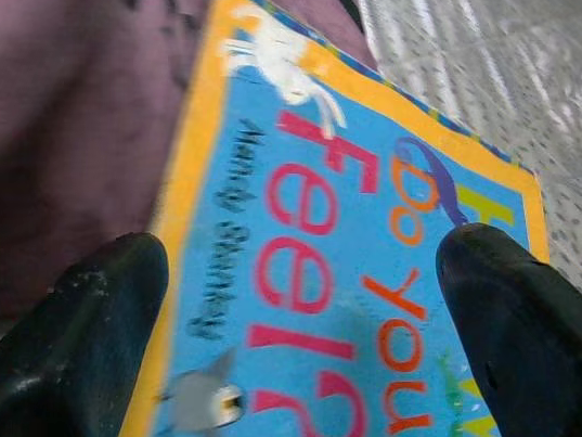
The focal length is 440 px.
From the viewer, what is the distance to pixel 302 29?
0.589 feet

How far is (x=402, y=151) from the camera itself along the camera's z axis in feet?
0.601

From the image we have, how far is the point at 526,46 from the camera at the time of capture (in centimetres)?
42.9

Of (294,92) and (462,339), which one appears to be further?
(294,92)

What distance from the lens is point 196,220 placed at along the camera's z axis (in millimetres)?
122

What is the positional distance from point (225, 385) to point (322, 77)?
11.9 centimetres

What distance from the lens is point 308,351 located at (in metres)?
0.123

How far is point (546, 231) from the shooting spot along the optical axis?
0.253m

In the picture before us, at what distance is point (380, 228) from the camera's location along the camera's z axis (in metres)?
0.157

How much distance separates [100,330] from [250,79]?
10.8 centimetres

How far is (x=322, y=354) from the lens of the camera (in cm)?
12.5

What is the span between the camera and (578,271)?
0.809 ft

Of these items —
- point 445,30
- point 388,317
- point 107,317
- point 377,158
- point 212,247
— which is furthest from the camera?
point 445,30

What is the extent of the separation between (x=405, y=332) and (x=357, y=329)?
20 millimetres

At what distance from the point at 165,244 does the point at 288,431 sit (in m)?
0.057

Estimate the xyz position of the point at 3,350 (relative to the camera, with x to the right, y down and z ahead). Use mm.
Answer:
(-40, 18, 59)

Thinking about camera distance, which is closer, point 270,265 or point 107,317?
point 107,317

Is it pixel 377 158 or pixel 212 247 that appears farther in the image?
pixel 377 158

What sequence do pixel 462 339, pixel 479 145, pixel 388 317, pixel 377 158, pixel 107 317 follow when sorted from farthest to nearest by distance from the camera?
pixel 479 145
pixel 377 158
pixel 388 317
pixel 462 339
pixel 107 317

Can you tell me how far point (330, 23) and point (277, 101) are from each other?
0.078 m

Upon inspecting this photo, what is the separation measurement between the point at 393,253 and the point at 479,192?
0.258 ft

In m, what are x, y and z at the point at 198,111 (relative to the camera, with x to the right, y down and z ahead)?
(-0.028, -0.033, 0.135)

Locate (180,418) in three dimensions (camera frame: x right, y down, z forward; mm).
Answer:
(-25, 46, 99)
